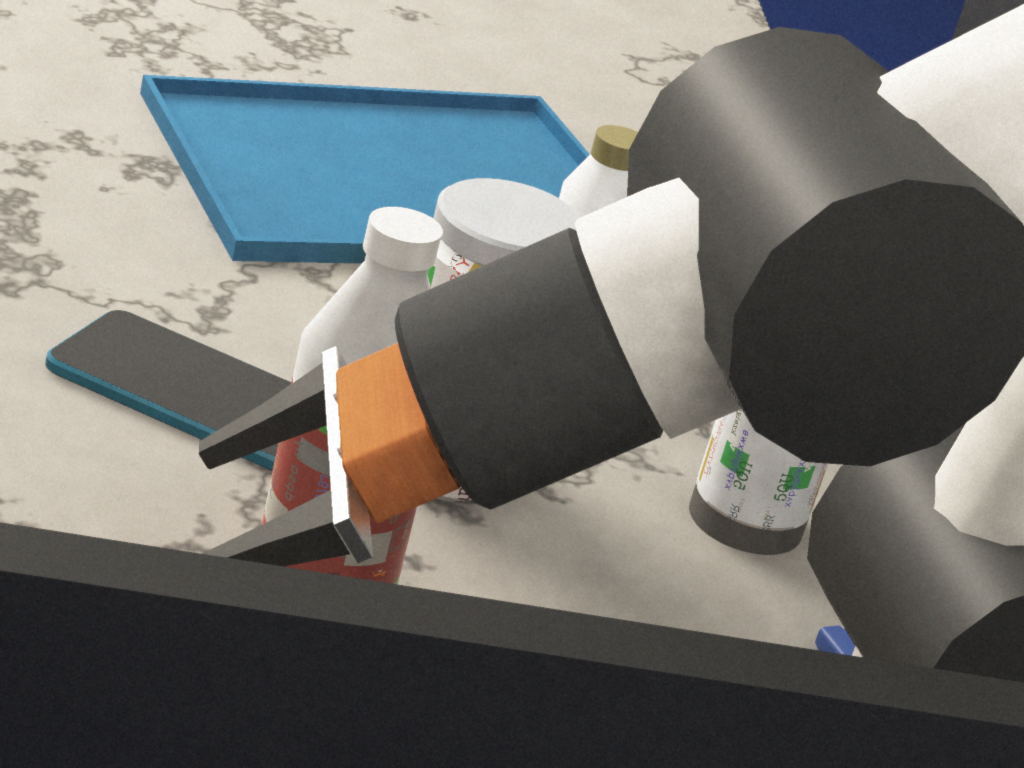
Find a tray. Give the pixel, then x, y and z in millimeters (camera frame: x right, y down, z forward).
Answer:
(343, 156), at (-104, -141, 1448)

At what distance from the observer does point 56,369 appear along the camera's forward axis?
1.156m

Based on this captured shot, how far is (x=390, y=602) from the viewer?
58.7cm

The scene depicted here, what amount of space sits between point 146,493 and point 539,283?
0.406 meters

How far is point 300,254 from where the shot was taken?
4.324 ft

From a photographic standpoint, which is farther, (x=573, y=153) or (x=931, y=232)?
(x=573, y=153)

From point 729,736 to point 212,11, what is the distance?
1.098 meters

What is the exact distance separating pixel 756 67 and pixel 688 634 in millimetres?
222

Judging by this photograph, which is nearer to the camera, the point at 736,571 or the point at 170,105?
the point at 736,571

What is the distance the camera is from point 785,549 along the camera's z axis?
117.0cm

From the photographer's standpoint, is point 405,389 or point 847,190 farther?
point 405,389

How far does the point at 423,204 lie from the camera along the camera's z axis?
141.5cm

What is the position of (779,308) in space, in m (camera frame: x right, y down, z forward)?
(0.079, -0.022, 0.692)

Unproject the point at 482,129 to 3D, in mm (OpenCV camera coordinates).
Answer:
(-19, -167, 1533)

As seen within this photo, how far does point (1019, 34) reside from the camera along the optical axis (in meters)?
0.736

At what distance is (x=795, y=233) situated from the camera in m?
0.679

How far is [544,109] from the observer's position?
1563 millimetres

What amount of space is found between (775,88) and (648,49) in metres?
1.015
